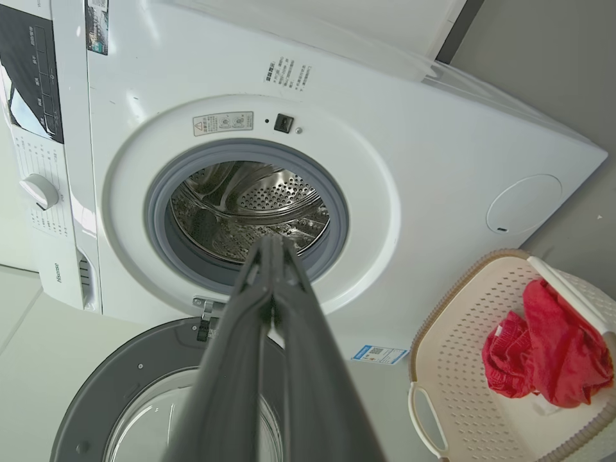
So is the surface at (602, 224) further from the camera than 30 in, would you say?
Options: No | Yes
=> No
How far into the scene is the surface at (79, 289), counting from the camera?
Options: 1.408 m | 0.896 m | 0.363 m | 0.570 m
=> 0.570 m
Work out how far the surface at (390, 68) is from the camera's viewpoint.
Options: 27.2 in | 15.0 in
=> 15.0 in
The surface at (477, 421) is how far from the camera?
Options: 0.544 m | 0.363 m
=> 0.544 m
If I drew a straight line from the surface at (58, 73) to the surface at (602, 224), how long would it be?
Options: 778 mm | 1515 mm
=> 778 mm
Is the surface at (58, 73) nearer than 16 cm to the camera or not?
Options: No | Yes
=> No
